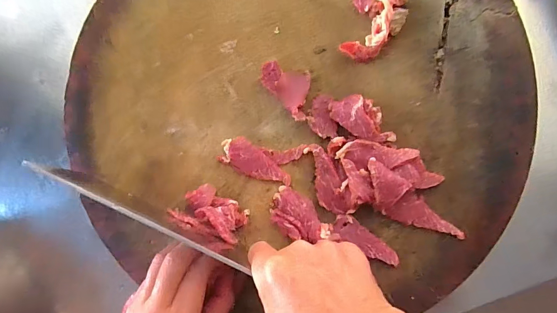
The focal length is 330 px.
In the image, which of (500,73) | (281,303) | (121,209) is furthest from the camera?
(500,73)

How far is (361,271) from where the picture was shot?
0.700 ft

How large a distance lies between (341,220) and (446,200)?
9.8cm

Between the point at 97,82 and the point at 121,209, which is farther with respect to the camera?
the point at 97,82

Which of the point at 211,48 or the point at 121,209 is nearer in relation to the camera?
the point at 121,209

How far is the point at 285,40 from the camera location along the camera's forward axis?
32.7 centimetres

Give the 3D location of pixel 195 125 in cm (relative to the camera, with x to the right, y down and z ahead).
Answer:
(-8.3, -3.1, 33.1)

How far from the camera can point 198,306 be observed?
0.248m

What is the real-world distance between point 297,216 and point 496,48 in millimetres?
239

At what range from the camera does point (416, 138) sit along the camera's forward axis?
31.2 cm

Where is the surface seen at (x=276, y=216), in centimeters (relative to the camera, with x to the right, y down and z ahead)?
(-0.2, 5.8, 31.7)

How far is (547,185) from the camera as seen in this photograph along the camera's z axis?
0.452 m

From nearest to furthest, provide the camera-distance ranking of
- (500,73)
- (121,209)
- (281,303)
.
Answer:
(281,303) → (121,209) → (500,73)

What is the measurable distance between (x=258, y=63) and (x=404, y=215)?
0.663 ft

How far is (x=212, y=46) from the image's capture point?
33.1cm

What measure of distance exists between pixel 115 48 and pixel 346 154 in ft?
0.820

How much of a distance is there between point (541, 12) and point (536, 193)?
0.813 feet

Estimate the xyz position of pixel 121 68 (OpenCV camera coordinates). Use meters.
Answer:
(-0.156, -0.087, 0.328)

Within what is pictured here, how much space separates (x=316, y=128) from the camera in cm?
31.9

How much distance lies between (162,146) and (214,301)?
0.507ft

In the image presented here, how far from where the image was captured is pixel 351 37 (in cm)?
31.9

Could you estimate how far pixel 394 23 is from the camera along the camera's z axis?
0.994 ft
